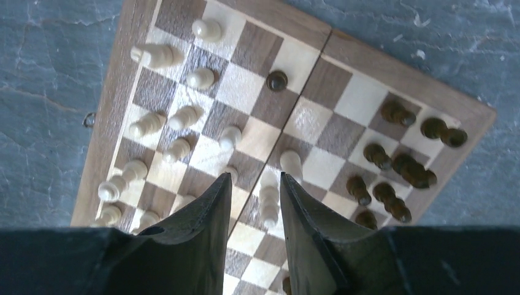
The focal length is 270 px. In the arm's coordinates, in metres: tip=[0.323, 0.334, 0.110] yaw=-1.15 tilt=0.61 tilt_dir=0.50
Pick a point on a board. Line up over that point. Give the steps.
Board: pixel (313, 119)
Spot straight below the gripper: (260, 146)
Offset right in the image ≈ 0.041 m
Offset up in the image ≈ 0.022 m
Image right, in the arm's axes = (cos(yaw), sin(yaw)) = (cos(-1.15), sin(-1.15)) = (0.408, -0.913)
Image up, in the arm's axes = (-sin(yaw), cos(yaw)) = (0.913, 0.408)
Move = offset right × image right + offset up × image up = 0.041 × (0.408, -0.913) + 0.022 × (0.913, 0.408) = (0.037, -0.028) m
New position = tip + move = (0.323, 0.334) + (0.037, -0.028) = (0.360, 0.306) m
Length of the move = √(0.037² + (-0.028)²) = 0.046 m
Lined up before moving (within 0.02 m)? 0.046 ≥ 0.02, so no
